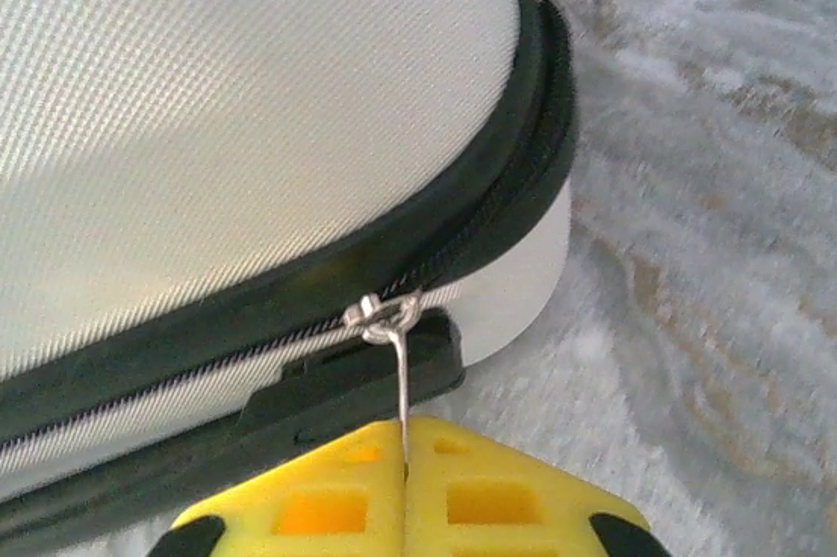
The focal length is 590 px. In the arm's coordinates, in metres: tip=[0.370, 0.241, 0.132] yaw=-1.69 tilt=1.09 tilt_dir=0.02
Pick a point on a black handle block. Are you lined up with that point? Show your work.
Black handle block: at (353, 386)
Where the gripper would land if lowered straight down: (504, 548)
Error right in the image ≈ -0.016 m
Error up in the image ≈ 0.019 m
Image right, in the arm's axes = (cos(yaw), sin(yaw)) = (cos(-1.69), sin(-1.69)) = (-0.119, -0.993)
Image up, in the arm's axes = (-sin(yaw), cos(yaw)) = (0.993, -0.119)
Move = error right * image right + error up * image up = -0.016 * (-0.119, -0.993) + 0.019 * (0.993, -0.119) = (0.021, 0.014) m
Target = tip + move = (0.370, 0.241) + (0.021, 0.014) = (0.391, 0.255) m
Distance to move = sqrt(0.021^2 + 0.014^2) = 0.025 m
Lined up (within 0.02 m)? 0.025 >= 0.02, so no
